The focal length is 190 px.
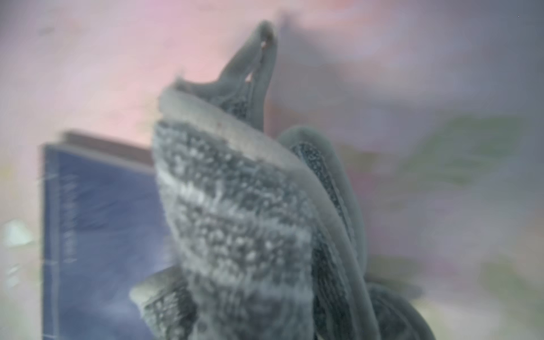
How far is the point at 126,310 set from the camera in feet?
0.379

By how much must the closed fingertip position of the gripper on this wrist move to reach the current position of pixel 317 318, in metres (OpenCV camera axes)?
(0.015, -0.004, -0.029)

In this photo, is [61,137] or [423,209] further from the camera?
[61,137]

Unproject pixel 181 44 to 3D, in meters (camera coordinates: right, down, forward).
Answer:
(-0.044, -0.058, 0.093)

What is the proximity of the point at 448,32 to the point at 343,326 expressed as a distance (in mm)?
112

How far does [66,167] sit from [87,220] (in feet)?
0.098

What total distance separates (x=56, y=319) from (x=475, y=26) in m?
0.269

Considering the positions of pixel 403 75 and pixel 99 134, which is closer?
pixel 403 75

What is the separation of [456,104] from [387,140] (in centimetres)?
3.0

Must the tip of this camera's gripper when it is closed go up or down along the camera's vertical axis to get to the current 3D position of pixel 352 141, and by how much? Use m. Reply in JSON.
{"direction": "up", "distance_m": 0.064}

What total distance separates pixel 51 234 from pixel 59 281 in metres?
0.029

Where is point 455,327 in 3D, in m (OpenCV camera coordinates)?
(0.094, 0.073, 0.097)

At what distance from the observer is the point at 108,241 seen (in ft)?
0.360

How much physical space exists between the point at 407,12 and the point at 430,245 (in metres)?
0.098

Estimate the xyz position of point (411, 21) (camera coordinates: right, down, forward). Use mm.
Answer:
(57, -58, 78)

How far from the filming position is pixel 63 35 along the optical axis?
0.331ft

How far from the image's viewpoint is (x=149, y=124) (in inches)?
4.01

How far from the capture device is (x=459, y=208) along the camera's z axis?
3.45 inches

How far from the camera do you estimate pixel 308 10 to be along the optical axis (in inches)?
3.25

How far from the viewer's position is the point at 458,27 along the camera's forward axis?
0.076 meters

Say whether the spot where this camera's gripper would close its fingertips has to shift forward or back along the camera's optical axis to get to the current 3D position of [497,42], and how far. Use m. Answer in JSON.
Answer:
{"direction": "back", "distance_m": 0.020}

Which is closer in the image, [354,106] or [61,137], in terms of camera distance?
[354,106]

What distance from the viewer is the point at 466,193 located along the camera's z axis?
0.283ft

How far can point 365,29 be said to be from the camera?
0.081 meters

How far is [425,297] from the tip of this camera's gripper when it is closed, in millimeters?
78
